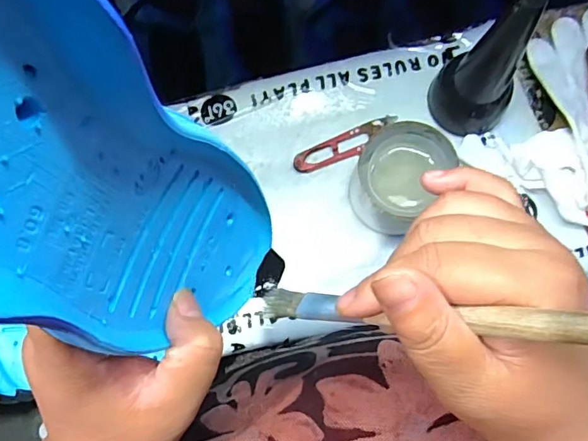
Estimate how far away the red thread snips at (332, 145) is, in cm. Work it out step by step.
Opposite edges: (293, 167), (396, 119)
Actual size ≈ 10.5 cm
Size in the image = √((396 - 293)² + (167 - 119)²) = 114 px
Focal length ≈ 490 px
Depth = focal length × actual size / size in the image = 490 × 10.5 / 114 = 45.1 cm
